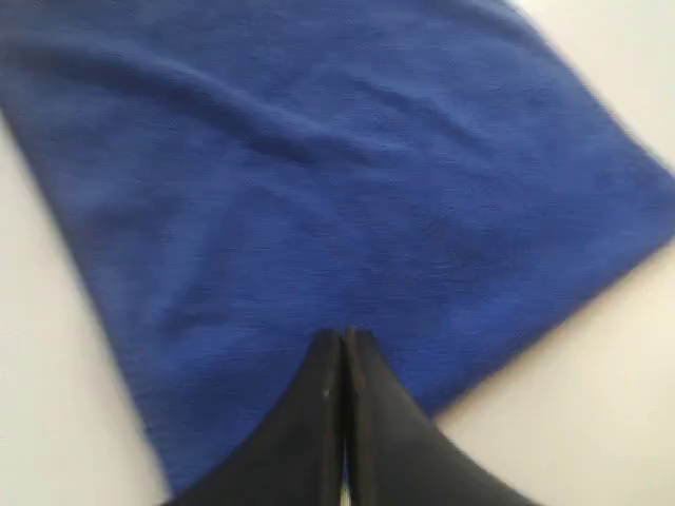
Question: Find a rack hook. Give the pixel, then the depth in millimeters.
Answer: No rack hook in this image

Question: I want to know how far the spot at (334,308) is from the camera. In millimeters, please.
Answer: 234 millimeters

